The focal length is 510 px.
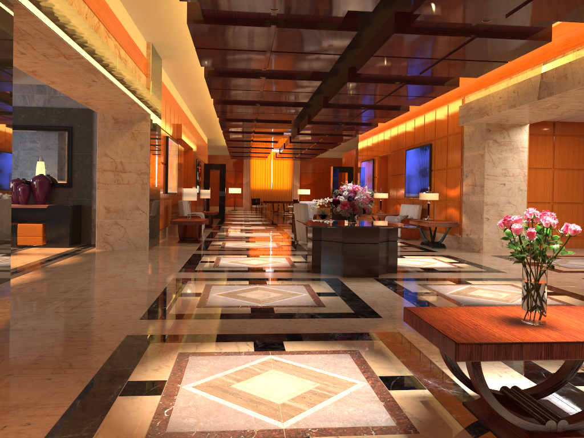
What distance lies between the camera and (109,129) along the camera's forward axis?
33.2 ft

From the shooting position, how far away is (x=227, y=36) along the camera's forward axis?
6795 millimetres

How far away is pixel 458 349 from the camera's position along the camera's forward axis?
223 cm

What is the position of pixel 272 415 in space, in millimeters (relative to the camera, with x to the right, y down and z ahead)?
(-105, 1155, 2693)

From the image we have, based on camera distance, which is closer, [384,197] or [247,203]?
[384,197]

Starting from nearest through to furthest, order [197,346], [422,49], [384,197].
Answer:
[197,346] < [422,49] < [384,197]

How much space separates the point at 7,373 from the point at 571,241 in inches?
480

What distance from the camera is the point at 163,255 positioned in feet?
30.6

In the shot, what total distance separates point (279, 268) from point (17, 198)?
20.7ft

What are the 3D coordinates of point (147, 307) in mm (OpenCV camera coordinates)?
(-1465, 1108, 5143)

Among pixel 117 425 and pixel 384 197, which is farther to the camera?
pixel 384 197

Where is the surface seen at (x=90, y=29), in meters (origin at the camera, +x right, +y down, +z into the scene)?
(-2.44, -2.05, 6.11)

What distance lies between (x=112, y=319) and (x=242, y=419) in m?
2.44

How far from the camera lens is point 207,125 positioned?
22671 mm

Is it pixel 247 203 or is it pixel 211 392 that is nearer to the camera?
pixel 211 392

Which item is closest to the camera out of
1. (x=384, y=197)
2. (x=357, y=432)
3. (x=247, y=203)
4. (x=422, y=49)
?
(x=357, y=432)

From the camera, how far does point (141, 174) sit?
10181 mm

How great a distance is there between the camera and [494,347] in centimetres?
225

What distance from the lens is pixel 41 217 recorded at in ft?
36.1

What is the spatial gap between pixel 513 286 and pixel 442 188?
6143mm

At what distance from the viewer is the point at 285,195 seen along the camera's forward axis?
114ft

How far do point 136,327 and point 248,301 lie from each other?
1428 millimetres

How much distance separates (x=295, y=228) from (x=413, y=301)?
264 inches
